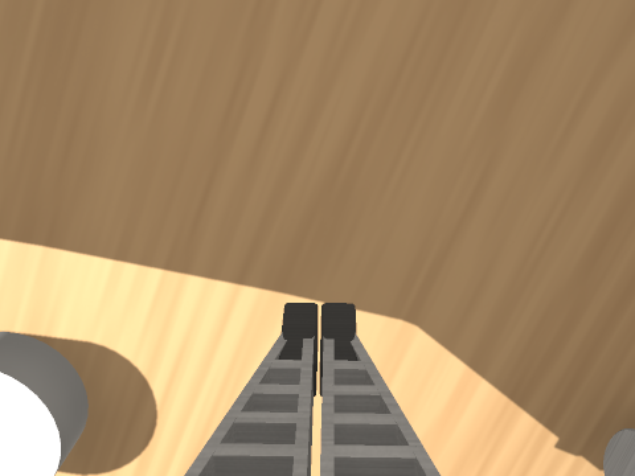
Estimate how far from the lens the spot at x=335, y=176 is. (Unit: meters) No need to be exact.
0.14 m
0.07 m: is the spot at x=543, y=97 farther than that from the camera?
yes
distance the spot at x=335, y=176 and the spot at x=543, y=97
(Unit: meters) No need to be exact.
0.05 m
In terms of distance to the camera, which is greater: the spot at x=279, y=131 or the spot at x=438, y=385?
the spot at x=438, y=385
